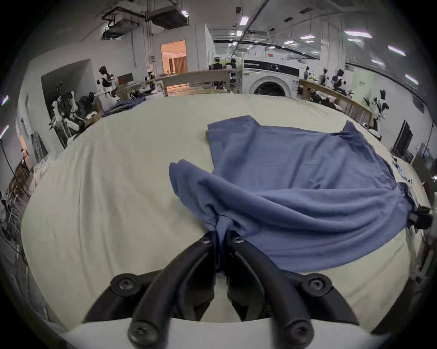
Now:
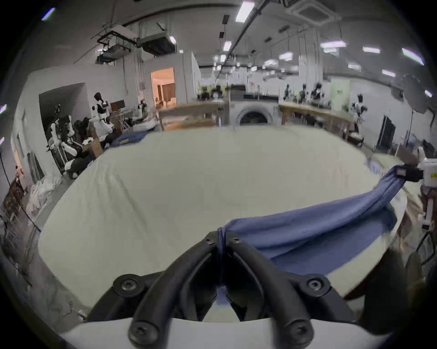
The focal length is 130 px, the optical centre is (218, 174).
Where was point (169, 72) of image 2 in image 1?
[181, 45]
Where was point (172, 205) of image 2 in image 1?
[127, 186]
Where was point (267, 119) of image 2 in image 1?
[285, 93]
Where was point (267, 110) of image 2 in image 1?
[285, 82]
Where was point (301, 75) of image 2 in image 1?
[322, 59]
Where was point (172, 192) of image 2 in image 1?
[135, 164]
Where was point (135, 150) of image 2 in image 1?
[123, 116]
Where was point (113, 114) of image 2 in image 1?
[119, 87]
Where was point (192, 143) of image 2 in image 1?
[189, 106]
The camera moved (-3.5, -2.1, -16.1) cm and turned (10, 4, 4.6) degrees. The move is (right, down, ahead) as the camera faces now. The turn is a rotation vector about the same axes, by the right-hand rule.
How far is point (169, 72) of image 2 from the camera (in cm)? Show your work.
Same point in image 1: (181, 45)
Lens distortion: too large to triangulate
Estimated depth ≈ 452.5 cm
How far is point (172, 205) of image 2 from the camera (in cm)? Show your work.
Same point in image 1: (127, 186)
Lens distortion: too large to triangulate
Estimated depth ≈ 31.9 cm
